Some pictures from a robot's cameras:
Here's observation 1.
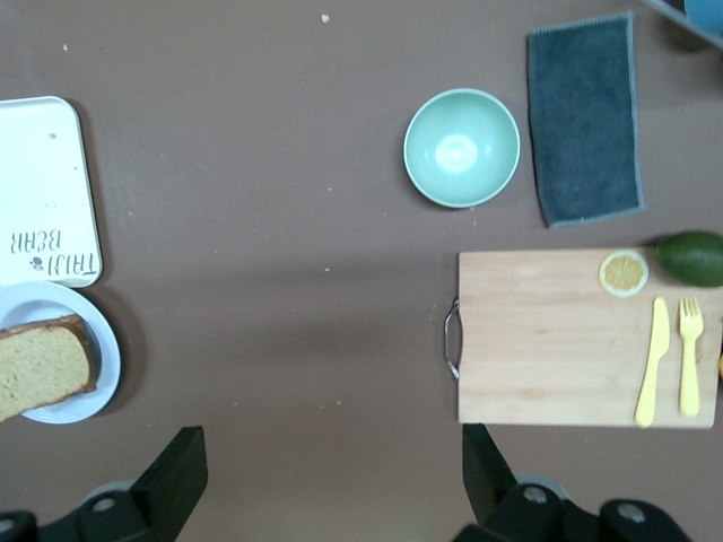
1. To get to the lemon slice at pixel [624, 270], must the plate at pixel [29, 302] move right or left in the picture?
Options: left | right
right
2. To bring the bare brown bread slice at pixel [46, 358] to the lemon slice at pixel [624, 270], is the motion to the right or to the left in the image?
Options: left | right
right
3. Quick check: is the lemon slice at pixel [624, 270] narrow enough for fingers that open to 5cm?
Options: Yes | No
No
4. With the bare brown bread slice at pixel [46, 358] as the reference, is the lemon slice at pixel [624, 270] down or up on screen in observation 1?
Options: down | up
up
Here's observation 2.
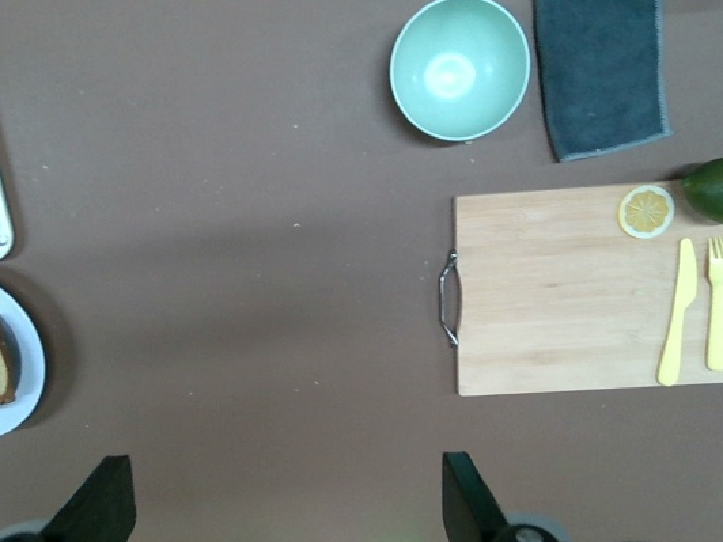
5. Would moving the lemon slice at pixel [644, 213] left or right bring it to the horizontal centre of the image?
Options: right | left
left
